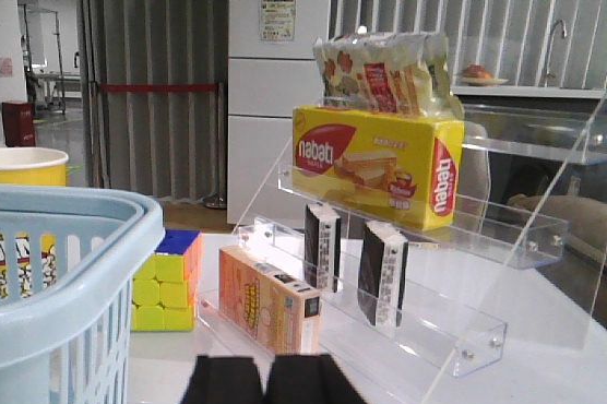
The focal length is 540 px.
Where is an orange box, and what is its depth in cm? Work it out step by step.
Location: (390, 166)
Edge pixels: (369, 213), (379, 114)
Size in pixels = √((379 - 369)² + (213 - 114)²) = 100 px
Actual size ≈ 9.1 cm
Distance = focal length · actual size / size in pixels = 540 · 9.1 / 100 = 49.1 cm
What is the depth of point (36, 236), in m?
0.40
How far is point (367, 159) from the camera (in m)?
0.50
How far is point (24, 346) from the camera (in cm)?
20.7
